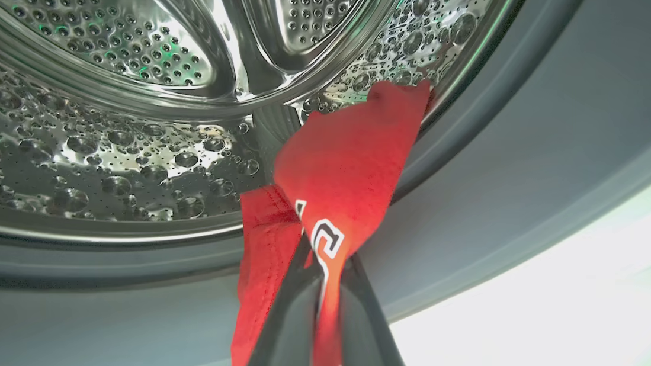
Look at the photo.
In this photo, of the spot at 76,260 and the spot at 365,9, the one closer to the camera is the spot at 76,260.
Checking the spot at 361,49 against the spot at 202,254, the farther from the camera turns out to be the spot at 361,49.
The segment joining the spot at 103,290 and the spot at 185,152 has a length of 9.0 inches.
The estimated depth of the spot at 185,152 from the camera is 14.0 inches.
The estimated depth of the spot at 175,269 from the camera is 6.9 inches.
